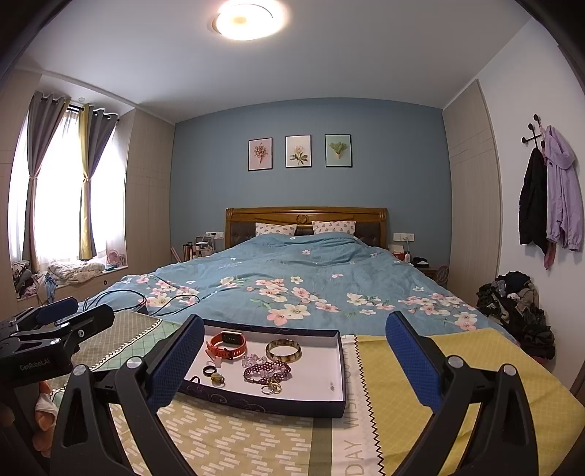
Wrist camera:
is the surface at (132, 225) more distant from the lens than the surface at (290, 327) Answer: yes
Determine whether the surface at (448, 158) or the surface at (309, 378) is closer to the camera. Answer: the surface at (309, 378)
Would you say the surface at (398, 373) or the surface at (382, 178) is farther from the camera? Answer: the surface at (382, 178)
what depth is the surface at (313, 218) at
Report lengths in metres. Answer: 2.34 m
